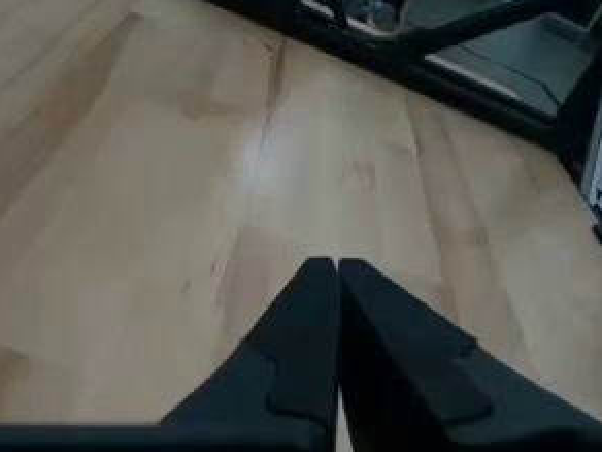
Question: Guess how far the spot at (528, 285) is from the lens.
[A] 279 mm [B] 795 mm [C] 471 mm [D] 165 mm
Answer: C

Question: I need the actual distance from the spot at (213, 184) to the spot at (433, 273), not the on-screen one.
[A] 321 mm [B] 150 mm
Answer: B

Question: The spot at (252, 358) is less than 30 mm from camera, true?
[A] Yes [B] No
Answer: B

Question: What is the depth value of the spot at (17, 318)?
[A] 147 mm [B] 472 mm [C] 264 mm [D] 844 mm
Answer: C

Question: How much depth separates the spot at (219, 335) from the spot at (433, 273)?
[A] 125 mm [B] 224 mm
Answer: A

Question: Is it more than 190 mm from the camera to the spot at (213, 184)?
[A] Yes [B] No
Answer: A

